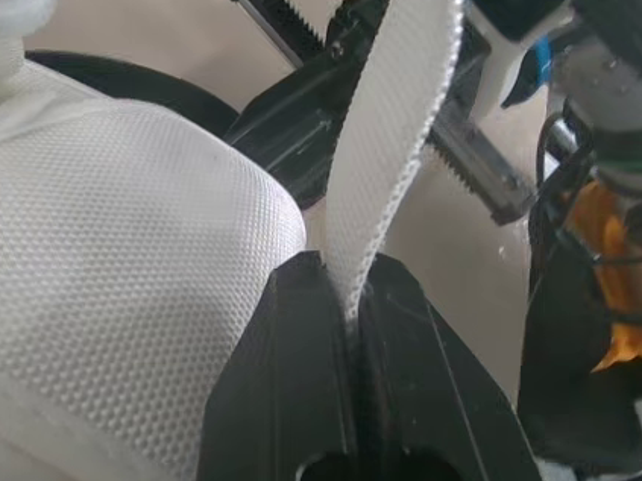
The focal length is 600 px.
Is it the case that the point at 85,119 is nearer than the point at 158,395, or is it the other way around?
the point at 158,395

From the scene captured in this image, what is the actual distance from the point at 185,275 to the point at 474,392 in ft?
0.179

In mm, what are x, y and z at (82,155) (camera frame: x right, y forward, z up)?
(-45, 111, 16)

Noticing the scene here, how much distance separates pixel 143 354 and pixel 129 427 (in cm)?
1.1

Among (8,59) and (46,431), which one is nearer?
(46,431)

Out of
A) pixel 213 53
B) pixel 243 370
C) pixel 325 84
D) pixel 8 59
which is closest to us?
pixel 243 370

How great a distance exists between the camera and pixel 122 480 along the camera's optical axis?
0.238 ft

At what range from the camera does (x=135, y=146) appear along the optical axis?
0.394ft

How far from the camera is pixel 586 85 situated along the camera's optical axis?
25.4cm

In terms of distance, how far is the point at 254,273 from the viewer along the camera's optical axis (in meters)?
0.110

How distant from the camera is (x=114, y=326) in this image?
0.276 feet

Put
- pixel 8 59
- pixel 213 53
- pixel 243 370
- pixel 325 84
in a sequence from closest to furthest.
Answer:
1. pixel 243 370
2. pixel 8 59
3. pixel 325 84
4. pixel 213 53

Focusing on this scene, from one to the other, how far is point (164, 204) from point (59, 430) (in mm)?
51

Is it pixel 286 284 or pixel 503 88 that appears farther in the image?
pixel 503 88

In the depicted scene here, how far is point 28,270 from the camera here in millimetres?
85

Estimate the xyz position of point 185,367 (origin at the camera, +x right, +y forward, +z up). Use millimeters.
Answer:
(-19, 85, -18)

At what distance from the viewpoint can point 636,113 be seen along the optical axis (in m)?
0.256

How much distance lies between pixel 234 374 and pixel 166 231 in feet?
0.164

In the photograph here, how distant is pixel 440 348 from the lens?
0.068 meters

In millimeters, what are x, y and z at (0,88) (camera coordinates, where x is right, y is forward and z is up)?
(-66, 118, 31)

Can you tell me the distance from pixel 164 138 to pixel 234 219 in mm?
24

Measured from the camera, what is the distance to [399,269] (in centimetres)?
7.9
